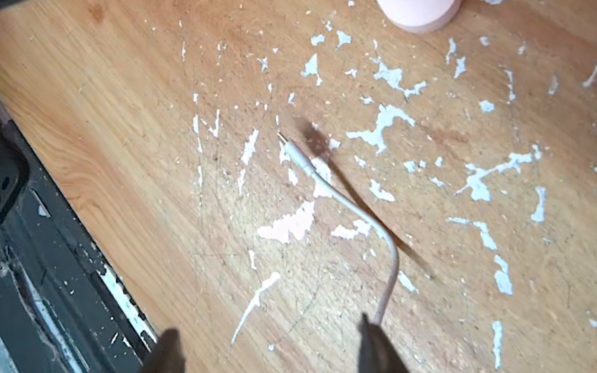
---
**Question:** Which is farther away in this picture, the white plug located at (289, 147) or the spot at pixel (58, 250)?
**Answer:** the spot at pixel (58, 250)

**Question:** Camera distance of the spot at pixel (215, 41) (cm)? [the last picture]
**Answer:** 29.1 cm

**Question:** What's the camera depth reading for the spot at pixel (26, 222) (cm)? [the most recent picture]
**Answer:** 37.2 cm

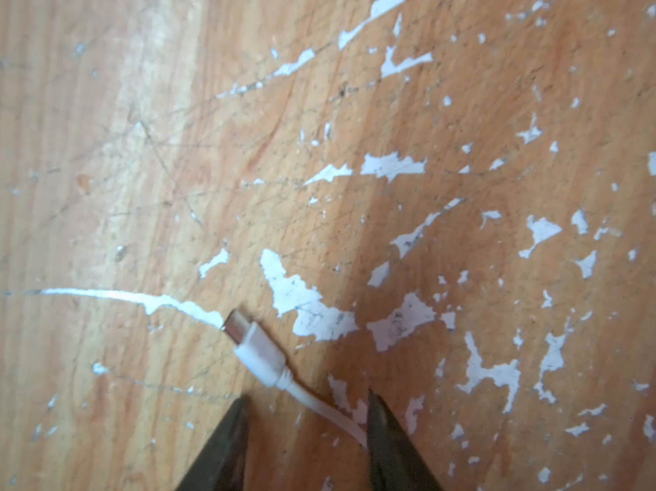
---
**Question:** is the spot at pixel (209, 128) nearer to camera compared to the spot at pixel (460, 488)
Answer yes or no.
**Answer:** yes

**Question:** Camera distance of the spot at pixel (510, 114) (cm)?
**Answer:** 10.2 cm

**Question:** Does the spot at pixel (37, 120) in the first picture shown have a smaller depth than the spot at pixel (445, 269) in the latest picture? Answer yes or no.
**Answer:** no

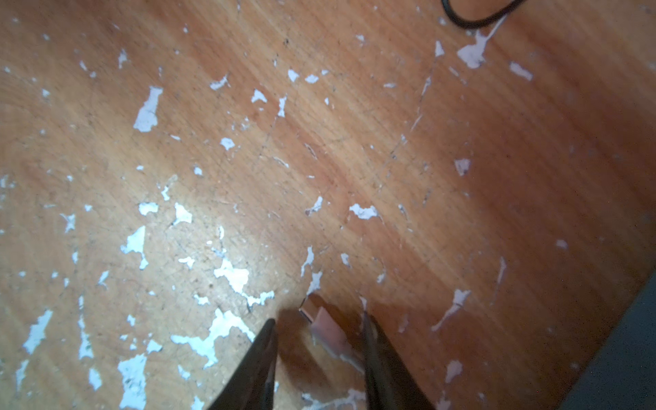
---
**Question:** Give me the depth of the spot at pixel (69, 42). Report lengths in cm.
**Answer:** 10.2 cm

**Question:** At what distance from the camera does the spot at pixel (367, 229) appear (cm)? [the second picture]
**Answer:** 9.8 cm

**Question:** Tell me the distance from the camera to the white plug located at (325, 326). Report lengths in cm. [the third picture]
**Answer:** 9.9 cm

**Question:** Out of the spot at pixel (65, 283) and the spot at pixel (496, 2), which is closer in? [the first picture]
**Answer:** the spot at pixel (496, 2)

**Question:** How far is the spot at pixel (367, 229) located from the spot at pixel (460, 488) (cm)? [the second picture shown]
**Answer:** 10.4 cm

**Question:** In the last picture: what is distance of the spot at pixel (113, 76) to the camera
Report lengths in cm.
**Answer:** 10.1 cm

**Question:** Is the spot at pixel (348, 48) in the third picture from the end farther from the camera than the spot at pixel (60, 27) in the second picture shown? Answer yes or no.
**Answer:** yes

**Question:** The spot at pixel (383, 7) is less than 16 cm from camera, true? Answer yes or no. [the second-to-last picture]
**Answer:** yes

